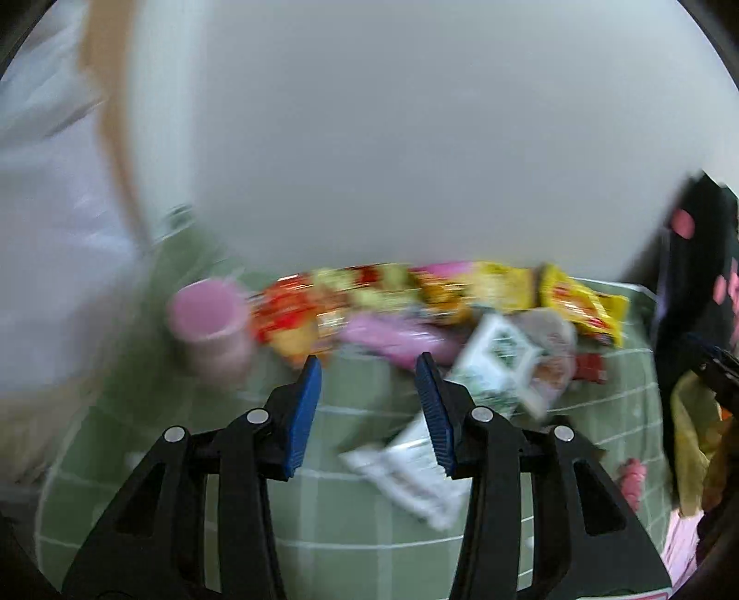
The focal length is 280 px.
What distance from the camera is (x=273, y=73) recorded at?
150mm

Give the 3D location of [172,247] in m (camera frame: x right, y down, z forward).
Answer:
(-0.157, -0.039, 0.188)

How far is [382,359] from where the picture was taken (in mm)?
243

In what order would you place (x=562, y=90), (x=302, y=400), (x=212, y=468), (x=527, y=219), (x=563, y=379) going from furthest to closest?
1. (x=527, y=219)
2. (x=563, y=379)
3. (x=562, y=90)
4. (x=302, y=400)
5. (x=212, y=468)

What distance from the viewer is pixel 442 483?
151mm

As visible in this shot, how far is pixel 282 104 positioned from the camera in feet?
0.555

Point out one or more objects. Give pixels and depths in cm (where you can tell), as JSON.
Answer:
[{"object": "pink cup", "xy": [209, 323]}, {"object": "green checked tablecloth", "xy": [351, 517], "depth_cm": 14.5}, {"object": "pink wrapper", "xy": [396, 339], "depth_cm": 23.1}, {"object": "white wrapper", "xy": [411, 475], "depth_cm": 15.7}, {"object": "green-and-white carton", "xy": [498, 364], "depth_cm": 20.2}]

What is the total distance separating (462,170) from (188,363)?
0.879 ft

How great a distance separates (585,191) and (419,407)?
0.265 m

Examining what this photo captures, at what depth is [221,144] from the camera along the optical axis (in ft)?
0.612

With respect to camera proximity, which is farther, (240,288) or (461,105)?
(240,288)

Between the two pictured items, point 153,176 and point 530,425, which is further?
point 530,425

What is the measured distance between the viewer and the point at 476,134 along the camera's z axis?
18.5 cm

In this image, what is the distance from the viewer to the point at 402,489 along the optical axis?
152mm

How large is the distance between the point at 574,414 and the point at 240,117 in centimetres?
42.5

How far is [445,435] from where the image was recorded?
7.3cm

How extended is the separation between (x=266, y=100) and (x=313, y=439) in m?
0.252

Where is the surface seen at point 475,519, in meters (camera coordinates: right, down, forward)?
(0.024, 0.049, 0.044)
